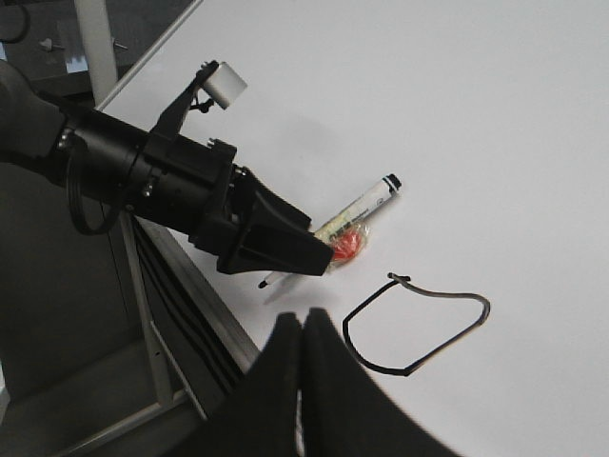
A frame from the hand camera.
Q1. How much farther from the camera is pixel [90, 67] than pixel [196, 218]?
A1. 35.1 cm

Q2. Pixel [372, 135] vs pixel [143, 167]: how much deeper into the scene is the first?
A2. 12.6 cm

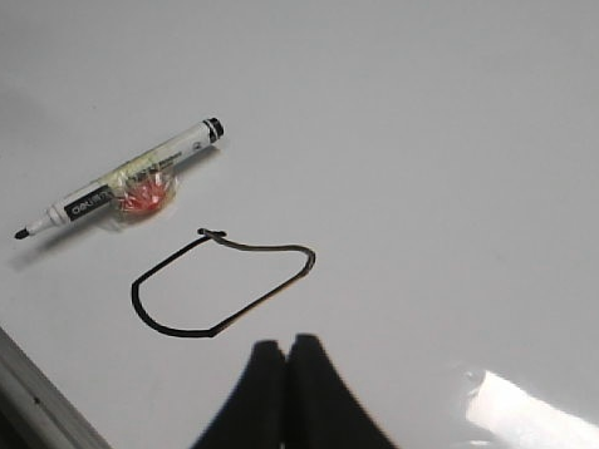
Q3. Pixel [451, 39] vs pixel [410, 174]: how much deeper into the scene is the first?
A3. 7.5 cm

